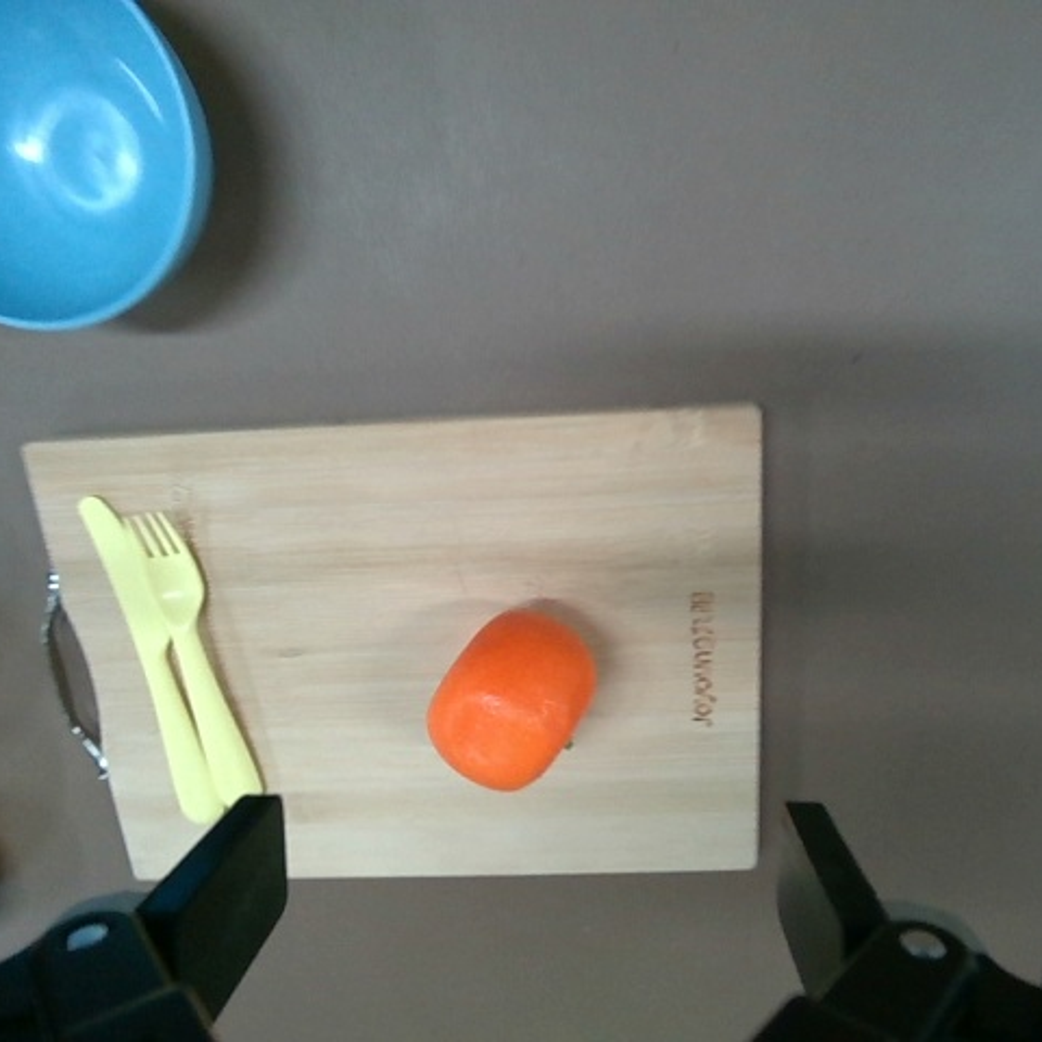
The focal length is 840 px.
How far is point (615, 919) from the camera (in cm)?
45.7
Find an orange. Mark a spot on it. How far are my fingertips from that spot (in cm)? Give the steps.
Where the fingertips would meet: at (533, 848), depth ≈ 16.4 cm
Orange: at (509, 704), depth ≈ 33.2 cm
Forward = object depth - fingertip depth = 33.2 - 16.4 = 16.8 cm
Right of the fingertips ≈ -2.0 cm
Down from the fingertips ≈ 0.6 cm
Straight-line distance = √(forward² + right² + down²) = √(16.8² + (-2.0)² + 0.6²) = 16.9 cm
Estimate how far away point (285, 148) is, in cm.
34.8
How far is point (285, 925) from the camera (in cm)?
46.4
